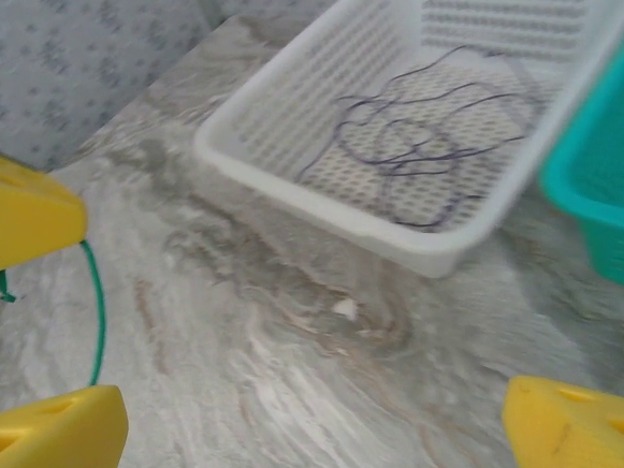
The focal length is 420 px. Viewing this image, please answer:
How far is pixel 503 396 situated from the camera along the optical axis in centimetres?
27.1

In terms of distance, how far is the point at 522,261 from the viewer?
12.82 inches

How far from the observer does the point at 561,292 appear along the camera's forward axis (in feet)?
0.99

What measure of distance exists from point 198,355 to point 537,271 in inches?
11.07

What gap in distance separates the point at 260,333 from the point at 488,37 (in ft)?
1.30

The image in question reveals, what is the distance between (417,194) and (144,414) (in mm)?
300

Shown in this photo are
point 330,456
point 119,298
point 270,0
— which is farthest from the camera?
point 270,0

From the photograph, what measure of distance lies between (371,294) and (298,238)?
0.10 m

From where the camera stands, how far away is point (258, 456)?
29.0cm

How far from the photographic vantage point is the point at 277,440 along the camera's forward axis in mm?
294

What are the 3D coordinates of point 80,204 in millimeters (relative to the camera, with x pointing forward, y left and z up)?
(172, 96, 12)

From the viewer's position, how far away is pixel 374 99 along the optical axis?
489mm

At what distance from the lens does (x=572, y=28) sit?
40.3 centimetres

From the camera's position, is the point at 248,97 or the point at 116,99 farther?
the point at 116,99

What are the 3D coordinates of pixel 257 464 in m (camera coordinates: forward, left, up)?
(0.288, 0.038, -0.161)

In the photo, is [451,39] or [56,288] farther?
[451,39]

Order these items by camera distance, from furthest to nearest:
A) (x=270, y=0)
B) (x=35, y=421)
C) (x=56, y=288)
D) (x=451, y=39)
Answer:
1. (x=270, y=0)
2. (x=451, y=39)
3. (x=56, y=288)
4. (x=35, y=421)

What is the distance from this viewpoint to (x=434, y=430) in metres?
0.27

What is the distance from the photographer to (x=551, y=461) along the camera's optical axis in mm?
76

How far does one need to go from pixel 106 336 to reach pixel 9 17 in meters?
0.49

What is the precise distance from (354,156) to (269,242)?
128mm

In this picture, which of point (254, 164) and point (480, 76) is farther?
point (480, 76)

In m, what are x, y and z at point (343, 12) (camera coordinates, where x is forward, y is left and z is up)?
(0.443, -0.033, 0.233)
